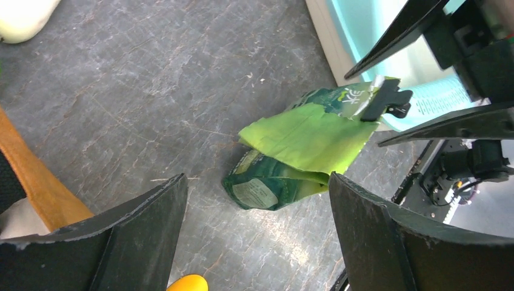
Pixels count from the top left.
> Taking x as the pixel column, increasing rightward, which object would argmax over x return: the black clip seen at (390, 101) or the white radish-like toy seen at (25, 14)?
The black clip.
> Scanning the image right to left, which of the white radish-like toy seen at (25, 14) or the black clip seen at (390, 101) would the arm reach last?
The white radish-like toy.
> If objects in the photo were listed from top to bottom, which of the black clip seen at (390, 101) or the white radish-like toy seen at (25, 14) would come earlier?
The white radish-like toy.
